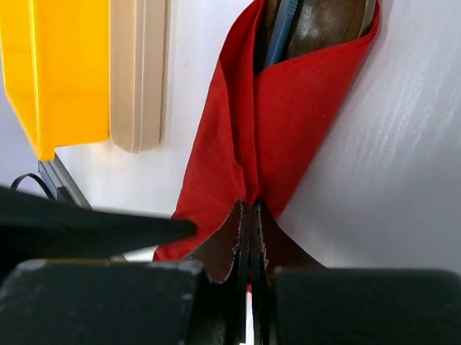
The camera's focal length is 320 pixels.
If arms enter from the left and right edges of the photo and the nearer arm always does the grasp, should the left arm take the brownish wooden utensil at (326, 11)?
no

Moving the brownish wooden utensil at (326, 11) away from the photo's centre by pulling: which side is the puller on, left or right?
right

